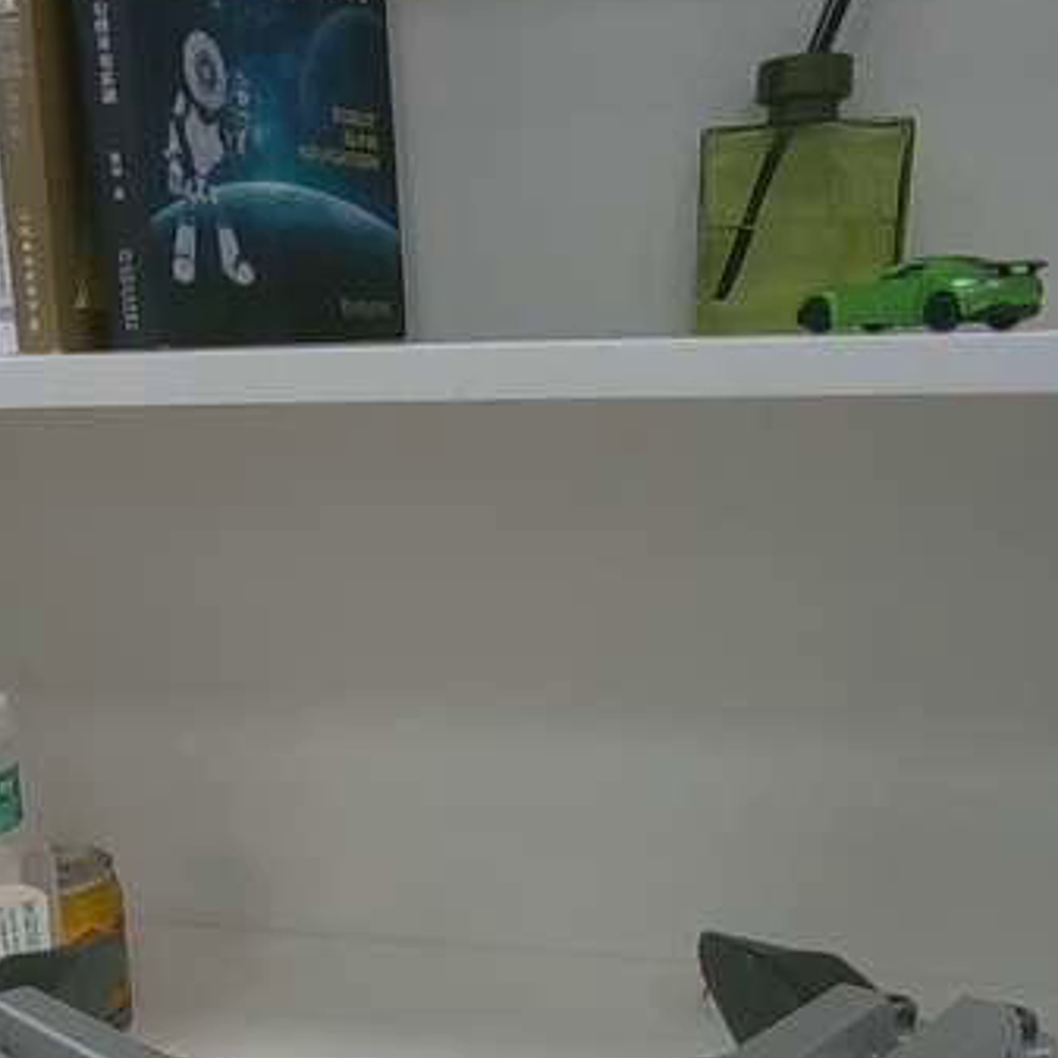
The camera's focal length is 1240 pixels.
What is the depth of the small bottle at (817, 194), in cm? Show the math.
True span ≈ 8.8 cm
Edges: (701, 194), (908, 194)
Apparent span = 908 - 701 = 207 px
Depth = focal length * true span / apparent span = 1240 * 8.8 / 207 = 52.7 cm
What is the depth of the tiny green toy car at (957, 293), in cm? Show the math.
True span ≈ 7.0 cm
Edges: (817, 293), (1040, 293)
Apparent span = 1040 - 817 = 223 px
Depth = focal length * true span / apparent span = 1240 * 7.0 / 223 = 38.9 cm
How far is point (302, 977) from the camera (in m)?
0.691
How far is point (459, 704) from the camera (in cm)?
68.4
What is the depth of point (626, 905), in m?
0.692
